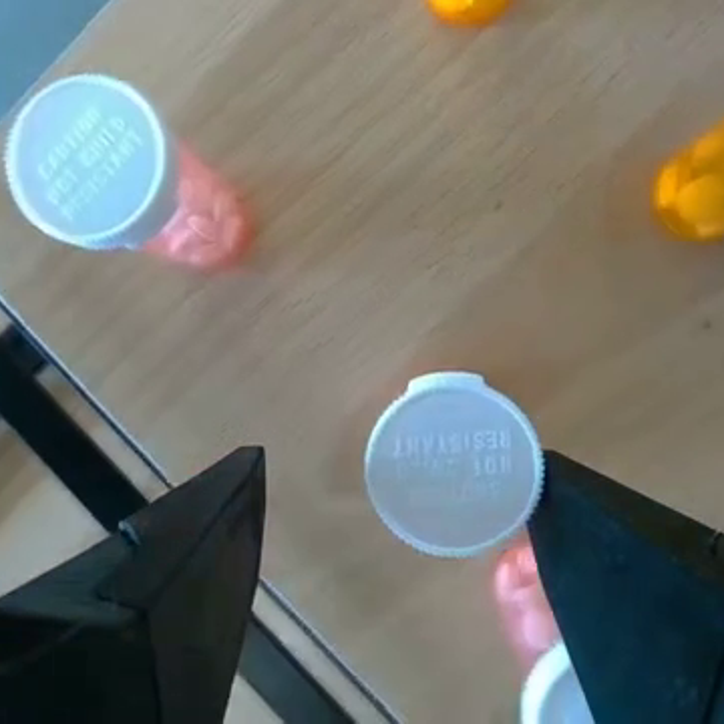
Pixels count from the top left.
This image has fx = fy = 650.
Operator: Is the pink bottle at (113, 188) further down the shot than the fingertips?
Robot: No.
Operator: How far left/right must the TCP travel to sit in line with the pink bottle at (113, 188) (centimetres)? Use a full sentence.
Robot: Laterally, the pink bottle at (113, 188) lies away from the gripper tips by 4.6 centimetres left.
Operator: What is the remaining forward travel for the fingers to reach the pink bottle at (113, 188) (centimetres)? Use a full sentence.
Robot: The fingertips would draw level with the pink bottle at (113, 188) after a forward move of 0.6 centimetres.
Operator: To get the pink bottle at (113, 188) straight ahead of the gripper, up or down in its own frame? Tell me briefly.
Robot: It's up.
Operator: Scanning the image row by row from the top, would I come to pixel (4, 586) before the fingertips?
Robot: No.
